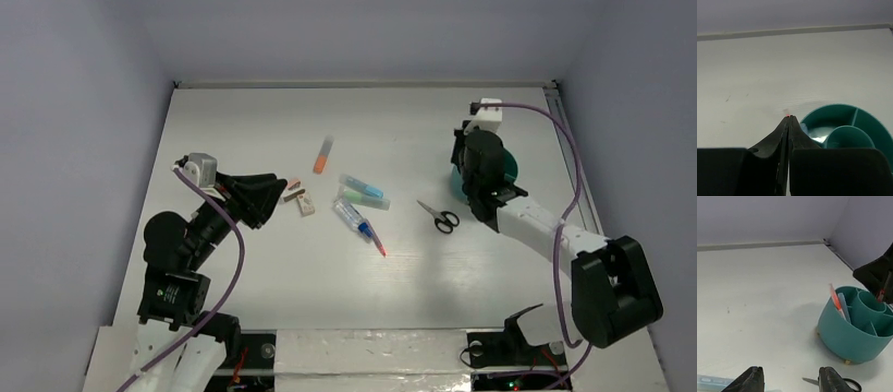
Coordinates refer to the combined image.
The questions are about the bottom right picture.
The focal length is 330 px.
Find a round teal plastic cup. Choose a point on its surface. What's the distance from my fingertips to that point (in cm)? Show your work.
Where the fingertips would meet: pixel (789, 372), depth ≈ 14.9 cm
Round teal plastic cup: pixel (855, 344), depth ≈ 61.9 cm
Ahead = object depth − fingertip depth = 61.9 − 14.9 = 47.0 cm
Right of the fingertips ≈ 10.5 cm
Down from the fingertips ≈ -0.1 cm
Straight-line distance = √(ahead² + right² + down²) = √(47.0² + 10.5² + (-0.1)²) = 48.2 cm
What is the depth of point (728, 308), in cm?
64.2
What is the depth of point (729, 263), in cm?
74.8
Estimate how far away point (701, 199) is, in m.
0.699
